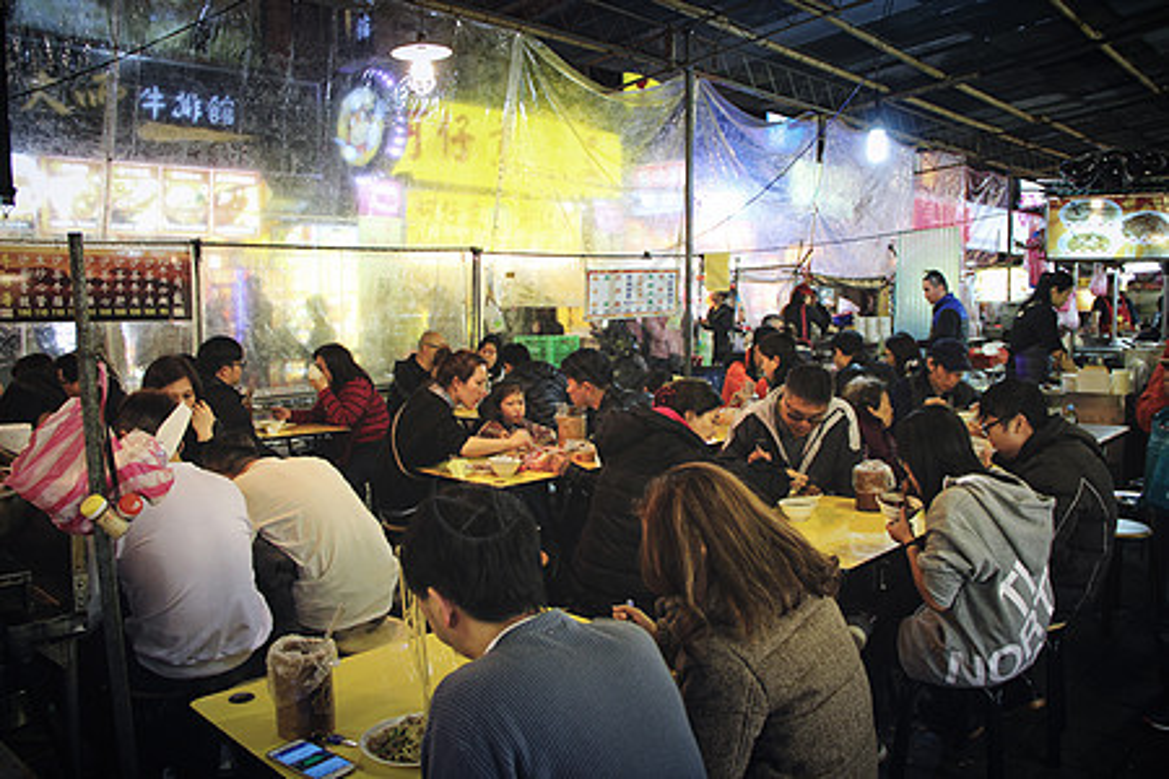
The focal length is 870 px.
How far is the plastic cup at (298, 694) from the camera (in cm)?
218.6
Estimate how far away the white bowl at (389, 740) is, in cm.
208.0
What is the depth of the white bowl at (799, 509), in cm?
417.2
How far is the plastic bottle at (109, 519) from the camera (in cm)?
235.4
